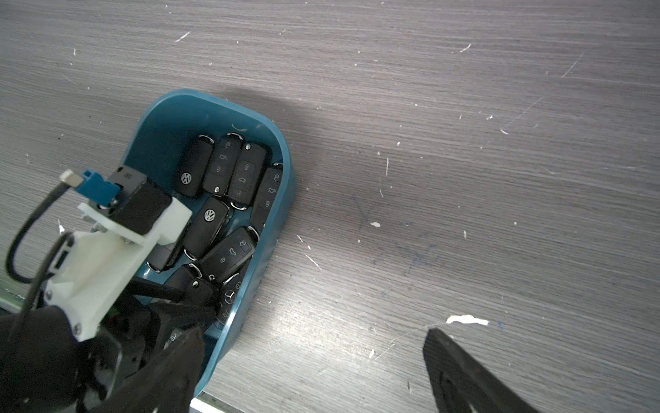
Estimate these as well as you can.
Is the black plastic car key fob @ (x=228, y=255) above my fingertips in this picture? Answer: Yes.
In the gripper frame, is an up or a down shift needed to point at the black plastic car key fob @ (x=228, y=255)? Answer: It's down.
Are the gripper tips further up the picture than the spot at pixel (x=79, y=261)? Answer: No.
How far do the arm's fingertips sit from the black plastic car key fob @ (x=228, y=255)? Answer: The gap is 171 mm.
